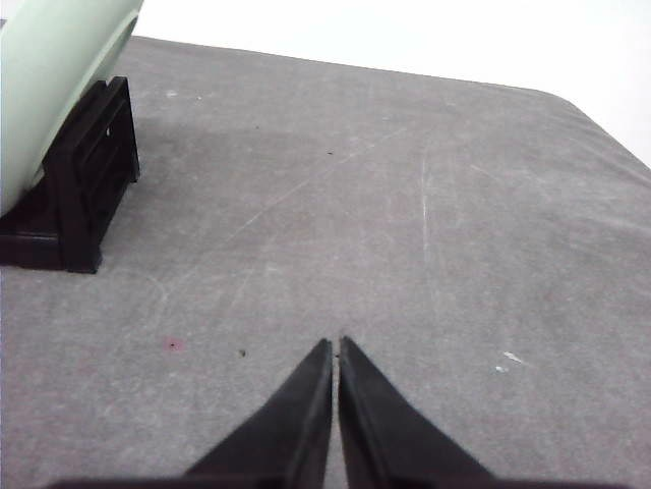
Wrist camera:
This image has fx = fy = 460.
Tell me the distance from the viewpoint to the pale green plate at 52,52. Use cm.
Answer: 19.0 centimetres.
